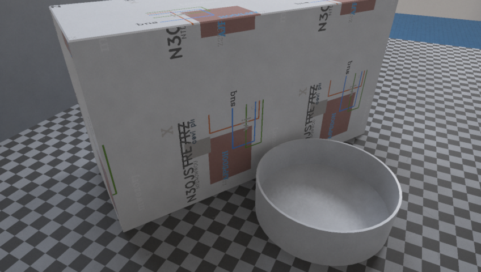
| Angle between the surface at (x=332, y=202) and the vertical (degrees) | 90 |
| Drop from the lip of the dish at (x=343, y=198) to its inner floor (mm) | 25 |
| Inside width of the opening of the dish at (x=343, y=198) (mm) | 96 |
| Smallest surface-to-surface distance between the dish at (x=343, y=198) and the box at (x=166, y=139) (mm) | 5 |
